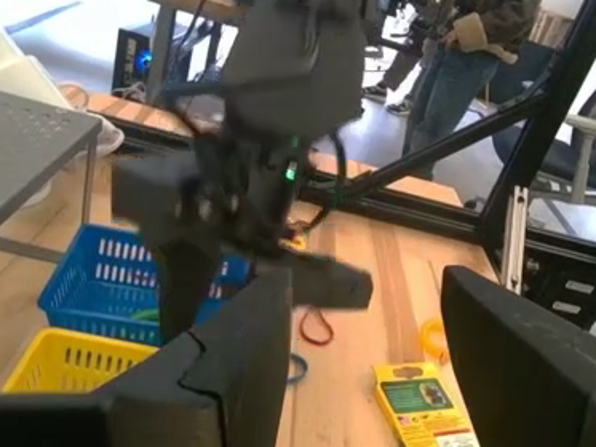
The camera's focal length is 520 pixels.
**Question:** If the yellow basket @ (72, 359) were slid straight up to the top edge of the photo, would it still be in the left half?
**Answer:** yes

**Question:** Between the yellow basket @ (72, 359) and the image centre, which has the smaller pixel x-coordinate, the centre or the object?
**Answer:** the object

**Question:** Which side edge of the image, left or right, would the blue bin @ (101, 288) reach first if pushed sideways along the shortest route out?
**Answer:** left

